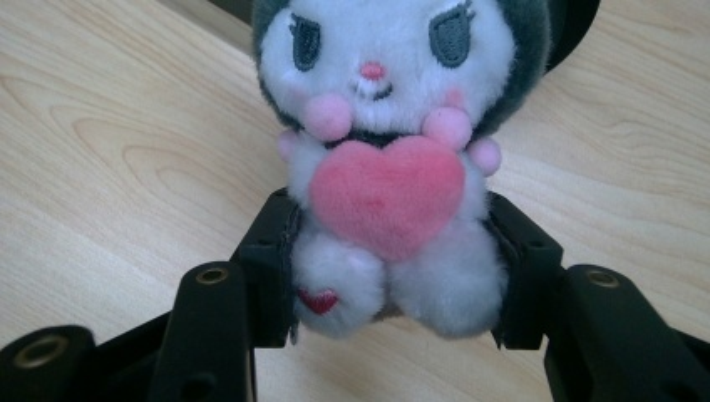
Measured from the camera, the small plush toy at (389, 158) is 6 cm away.
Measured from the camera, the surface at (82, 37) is 19 cm away.
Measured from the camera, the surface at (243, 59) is 20 cm away.
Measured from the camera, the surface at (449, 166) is 6 cm away.
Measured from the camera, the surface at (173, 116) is 19 cm away.
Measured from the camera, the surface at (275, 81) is 7 cm away.
